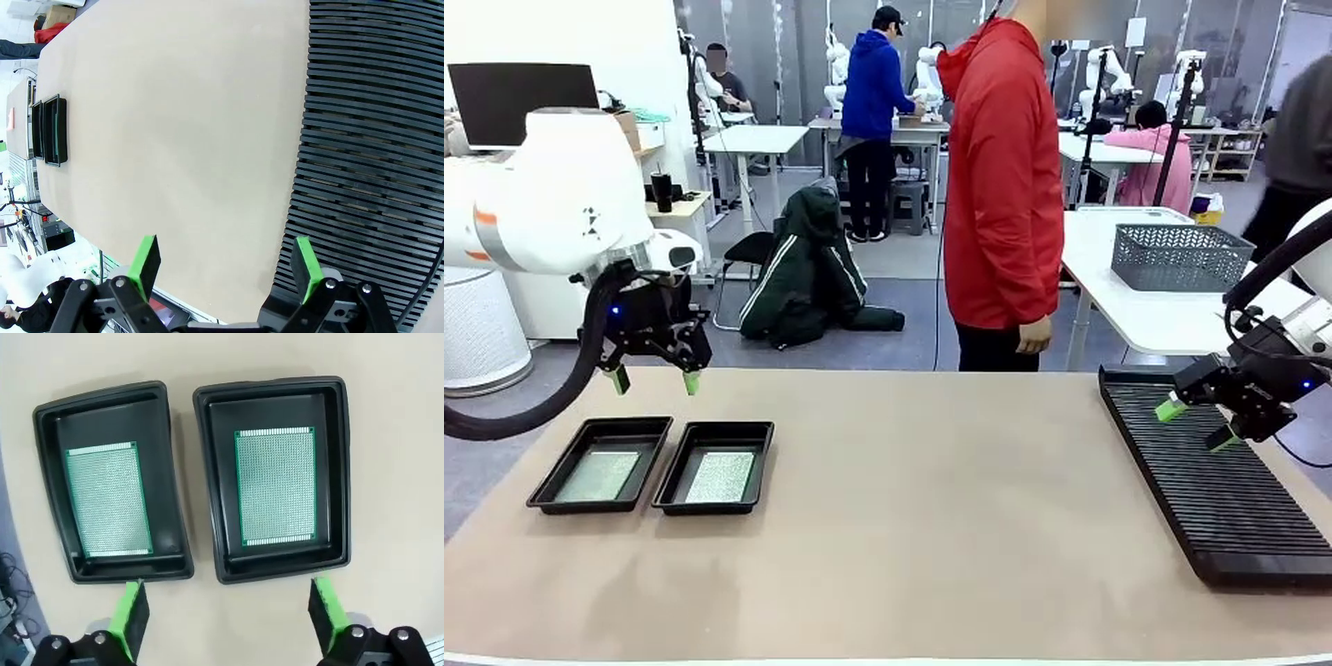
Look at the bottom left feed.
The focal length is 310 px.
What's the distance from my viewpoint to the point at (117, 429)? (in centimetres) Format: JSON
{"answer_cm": 27.8}
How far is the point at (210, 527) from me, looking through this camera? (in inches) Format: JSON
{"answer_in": 11.6}
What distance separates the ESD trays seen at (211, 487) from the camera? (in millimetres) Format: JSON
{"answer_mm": 285}
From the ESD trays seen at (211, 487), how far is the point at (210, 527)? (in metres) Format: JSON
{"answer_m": 0.039}
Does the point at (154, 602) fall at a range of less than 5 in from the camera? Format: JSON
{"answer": false}
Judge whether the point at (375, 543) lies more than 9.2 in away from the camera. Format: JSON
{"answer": true}
